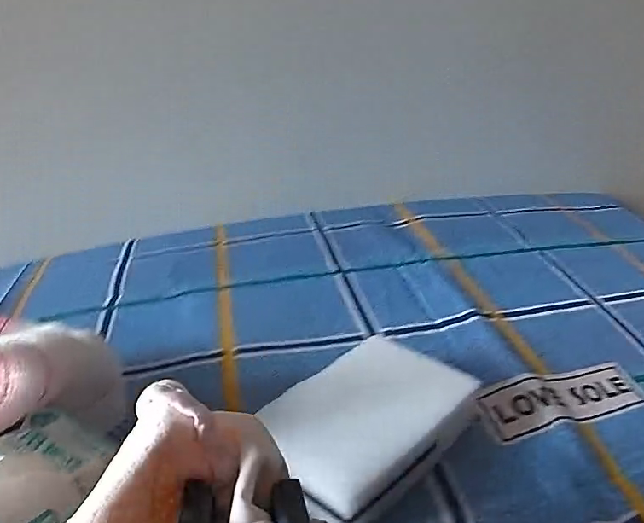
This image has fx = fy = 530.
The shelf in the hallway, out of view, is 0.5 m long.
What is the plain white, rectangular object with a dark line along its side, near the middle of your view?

A white box

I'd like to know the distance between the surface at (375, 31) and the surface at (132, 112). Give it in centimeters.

Just about 21.1 cm.

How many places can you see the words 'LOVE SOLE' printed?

I can see the words in one place.

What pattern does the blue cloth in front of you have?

It has a checked pattern of yellow, white, green and dark blue lines.

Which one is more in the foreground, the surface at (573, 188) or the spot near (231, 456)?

The spot near (231, 456) is closer to the camera.

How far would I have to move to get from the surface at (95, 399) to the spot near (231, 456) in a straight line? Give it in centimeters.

11.3 cm

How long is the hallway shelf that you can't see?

0.5 m

